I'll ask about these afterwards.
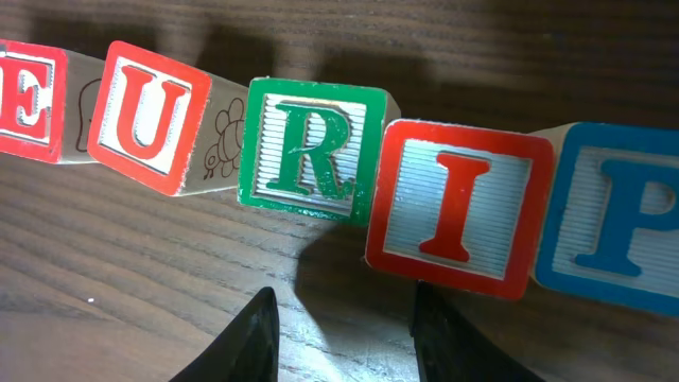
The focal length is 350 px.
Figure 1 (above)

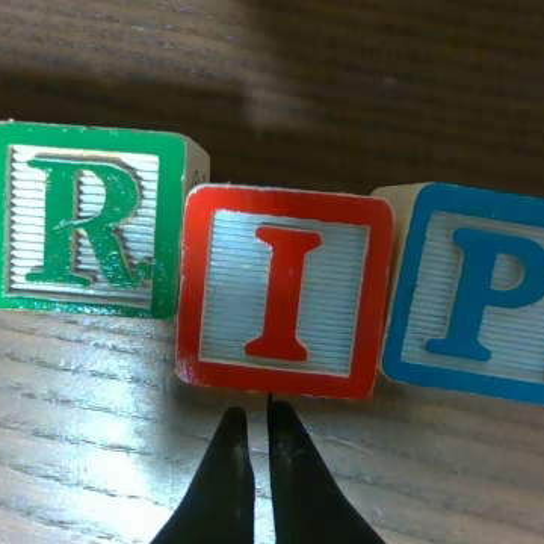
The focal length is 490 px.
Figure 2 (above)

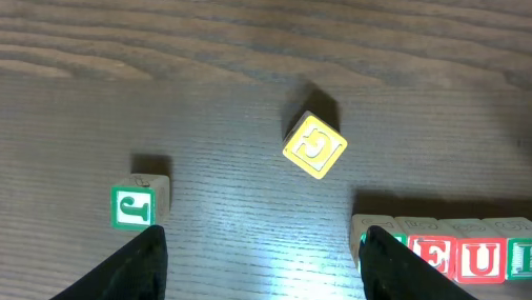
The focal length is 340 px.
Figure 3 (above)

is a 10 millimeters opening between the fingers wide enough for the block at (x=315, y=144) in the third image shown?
No.
